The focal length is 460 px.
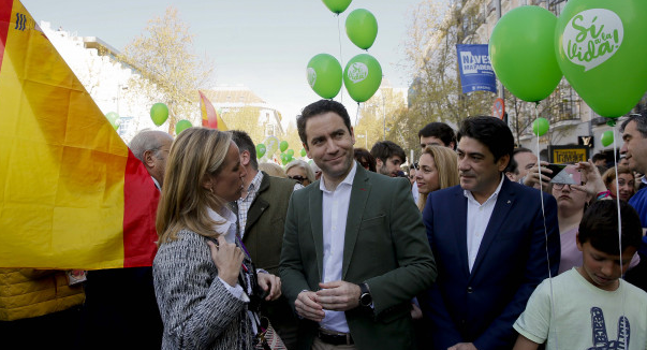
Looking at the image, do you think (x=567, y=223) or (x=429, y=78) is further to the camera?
(x=429, y=78)

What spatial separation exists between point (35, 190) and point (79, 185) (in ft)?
0.62

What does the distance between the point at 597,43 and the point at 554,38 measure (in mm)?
640

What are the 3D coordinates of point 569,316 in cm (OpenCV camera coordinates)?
(117, 67, 218)

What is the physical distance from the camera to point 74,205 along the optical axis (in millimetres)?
2234

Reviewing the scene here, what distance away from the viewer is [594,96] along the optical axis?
2.59 metres

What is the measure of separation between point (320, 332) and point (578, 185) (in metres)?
2.01

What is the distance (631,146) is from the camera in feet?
10.1

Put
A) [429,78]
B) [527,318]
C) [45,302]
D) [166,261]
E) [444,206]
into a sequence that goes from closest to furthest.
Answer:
[166,261] → [527,318] → [444,206] → [45,302] → [429,78]

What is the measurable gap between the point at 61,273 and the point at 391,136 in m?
33.2

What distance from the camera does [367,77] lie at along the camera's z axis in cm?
852

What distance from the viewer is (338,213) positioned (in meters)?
2.46

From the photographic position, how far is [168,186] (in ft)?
6.87

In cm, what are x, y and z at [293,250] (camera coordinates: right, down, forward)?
(-17, 43, 260)

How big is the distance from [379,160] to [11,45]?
5202 mm

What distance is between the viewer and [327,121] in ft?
8.23

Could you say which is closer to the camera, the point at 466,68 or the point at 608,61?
the point at 608,61

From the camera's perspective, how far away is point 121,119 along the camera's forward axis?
31.7 meters

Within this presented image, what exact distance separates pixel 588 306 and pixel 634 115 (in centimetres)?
159

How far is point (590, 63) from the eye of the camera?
2.46 metres

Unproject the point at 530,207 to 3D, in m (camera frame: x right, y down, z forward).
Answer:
(1.13, 0.18, 2.50)

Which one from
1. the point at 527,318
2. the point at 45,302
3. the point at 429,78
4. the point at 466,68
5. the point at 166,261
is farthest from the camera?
the point at 429,78

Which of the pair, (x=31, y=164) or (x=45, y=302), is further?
(x=45, y=302)
